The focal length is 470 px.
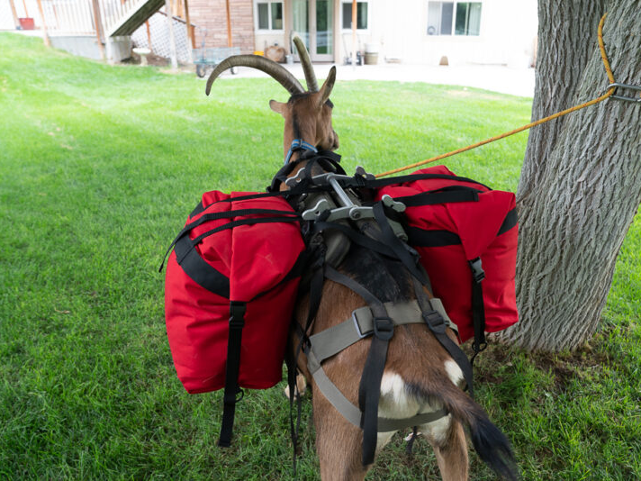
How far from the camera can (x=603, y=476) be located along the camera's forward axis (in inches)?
88.2

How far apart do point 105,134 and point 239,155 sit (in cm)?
289

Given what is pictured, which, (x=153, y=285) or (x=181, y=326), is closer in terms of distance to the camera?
(x=181, y=326)

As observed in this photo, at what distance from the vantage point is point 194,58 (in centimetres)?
1672

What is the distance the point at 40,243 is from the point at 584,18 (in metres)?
4.82

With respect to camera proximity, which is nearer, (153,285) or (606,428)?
(606,428)

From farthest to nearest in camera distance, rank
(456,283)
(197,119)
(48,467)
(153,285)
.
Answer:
(197,119), (153,285), (48,467), (456,283)

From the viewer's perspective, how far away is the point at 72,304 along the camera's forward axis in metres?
3.72

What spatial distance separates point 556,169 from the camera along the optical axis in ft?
8.68

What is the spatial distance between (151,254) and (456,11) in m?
20.8

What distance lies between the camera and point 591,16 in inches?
101

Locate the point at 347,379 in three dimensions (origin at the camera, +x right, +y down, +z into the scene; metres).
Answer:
(0.09, 0.49, 1.63)

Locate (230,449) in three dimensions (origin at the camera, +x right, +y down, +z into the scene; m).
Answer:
(-0.49, 1.15, 2.60)

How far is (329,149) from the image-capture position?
3720mm

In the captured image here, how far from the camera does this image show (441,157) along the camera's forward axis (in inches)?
116

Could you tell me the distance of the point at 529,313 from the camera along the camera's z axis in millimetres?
2951

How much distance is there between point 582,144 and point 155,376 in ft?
9.55

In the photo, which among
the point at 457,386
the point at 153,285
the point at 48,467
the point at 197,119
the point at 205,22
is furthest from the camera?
the point at 205,22

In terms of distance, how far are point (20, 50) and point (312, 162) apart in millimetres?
18971

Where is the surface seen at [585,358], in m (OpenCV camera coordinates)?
(1.71, 0.76, 2.96)

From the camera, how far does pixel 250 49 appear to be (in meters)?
21.0

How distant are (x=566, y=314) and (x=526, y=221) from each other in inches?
25.0

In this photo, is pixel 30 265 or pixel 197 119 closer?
pixel 30 265
